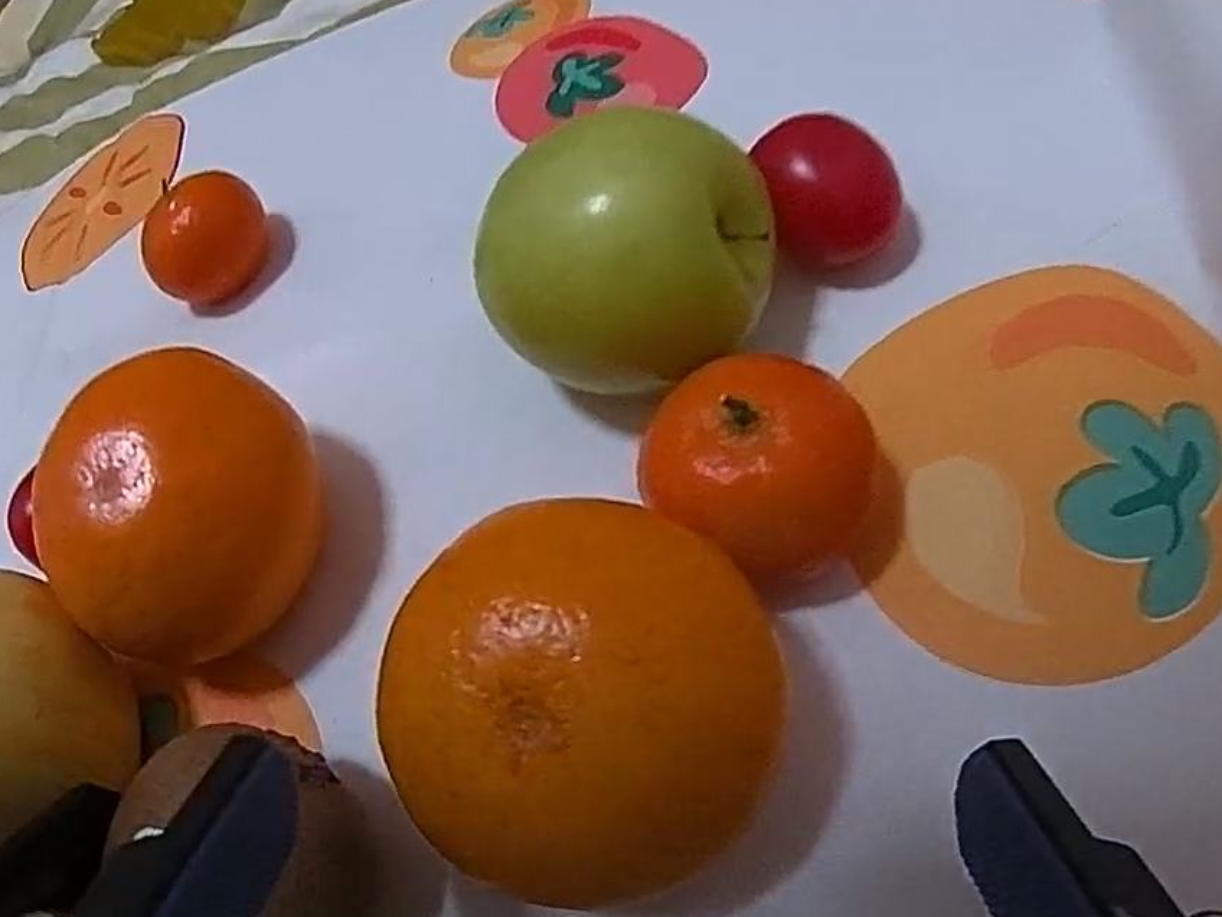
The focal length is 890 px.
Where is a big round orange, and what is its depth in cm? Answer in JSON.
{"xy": [582, 700], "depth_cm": 10.4}
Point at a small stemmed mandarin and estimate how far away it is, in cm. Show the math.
Position in the image: (758, 462)
Edges: (672, 393), (864, 529)
Apparent span = √((864 − 672)² + (529 − 393)²) = 235 px
Physical span ≈ 3.7 cm
Depth = focal length × physical span / apparent span = 890 × 3.7 / 235 = 14.0 cm
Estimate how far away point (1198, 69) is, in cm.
13.9
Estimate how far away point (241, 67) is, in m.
0.633
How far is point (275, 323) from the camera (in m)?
0.213
